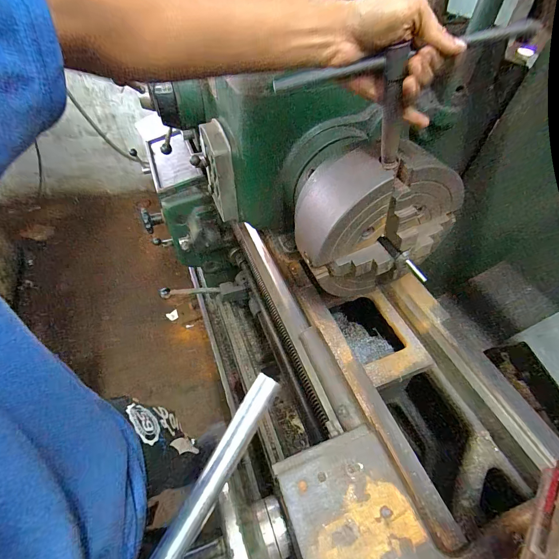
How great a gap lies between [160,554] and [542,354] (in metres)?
1.589

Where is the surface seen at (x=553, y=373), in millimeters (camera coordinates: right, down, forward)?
(1129, 389, 1265)

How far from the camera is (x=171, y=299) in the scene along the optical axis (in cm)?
161.5

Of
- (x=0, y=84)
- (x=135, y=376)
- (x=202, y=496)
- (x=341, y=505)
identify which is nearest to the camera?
(x=0, y=84)

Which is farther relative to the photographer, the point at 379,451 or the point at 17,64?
the point at 379,451

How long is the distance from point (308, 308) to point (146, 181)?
198.5 centimetres

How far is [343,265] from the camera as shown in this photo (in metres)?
0.449

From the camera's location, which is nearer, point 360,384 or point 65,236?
point 360,384

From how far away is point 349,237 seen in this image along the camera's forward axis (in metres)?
0.422

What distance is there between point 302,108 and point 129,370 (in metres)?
1.462

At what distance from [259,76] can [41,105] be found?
290mm

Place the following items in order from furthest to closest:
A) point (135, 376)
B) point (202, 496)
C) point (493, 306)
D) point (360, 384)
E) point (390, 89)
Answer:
point (135, 376)
point (493, 306)
point (360, 384)
point (390, 89)
point (202, 496)

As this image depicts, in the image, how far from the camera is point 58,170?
1734mm

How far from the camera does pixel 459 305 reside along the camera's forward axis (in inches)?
43.20

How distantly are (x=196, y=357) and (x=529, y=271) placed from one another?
1384 mm

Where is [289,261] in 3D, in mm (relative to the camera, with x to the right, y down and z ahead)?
(21, -38, 656)

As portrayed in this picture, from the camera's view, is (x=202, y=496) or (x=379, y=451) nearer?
(x=202, y=496)

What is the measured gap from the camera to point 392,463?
1.302 feet

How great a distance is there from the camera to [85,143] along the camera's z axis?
5.911 feet

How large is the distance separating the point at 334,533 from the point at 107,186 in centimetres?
235.1

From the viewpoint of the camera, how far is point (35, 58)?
20.6cm

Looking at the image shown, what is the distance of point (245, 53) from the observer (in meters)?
0.295

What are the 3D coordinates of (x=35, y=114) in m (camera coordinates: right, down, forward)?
(-0.177, -0.120, 0.221)
